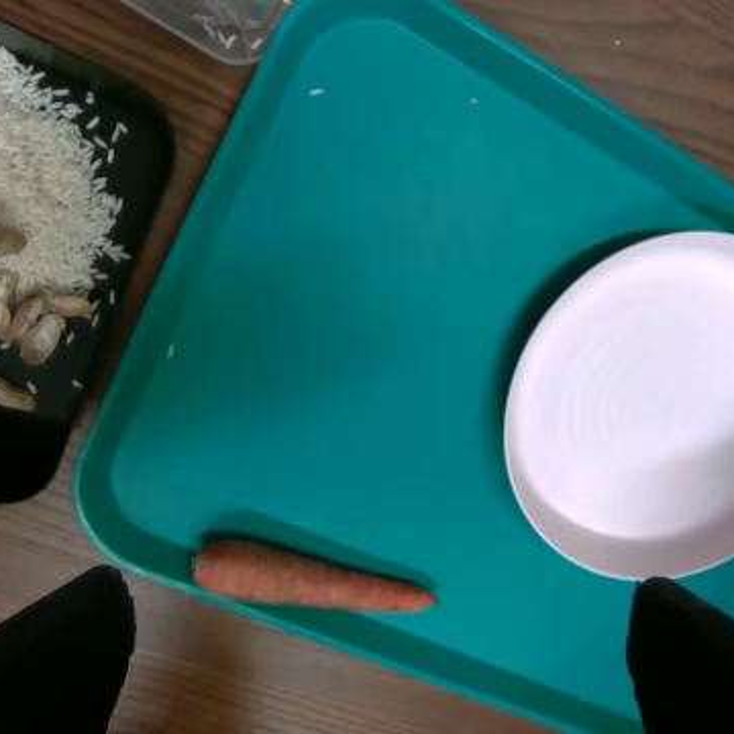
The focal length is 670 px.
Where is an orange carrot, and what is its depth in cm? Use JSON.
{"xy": [251, 571], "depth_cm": 33.0}
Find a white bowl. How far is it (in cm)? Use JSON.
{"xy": [677, 390], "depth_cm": 35.3}
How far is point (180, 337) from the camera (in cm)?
31.5
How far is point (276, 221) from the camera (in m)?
0.308
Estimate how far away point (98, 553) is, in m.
0.336
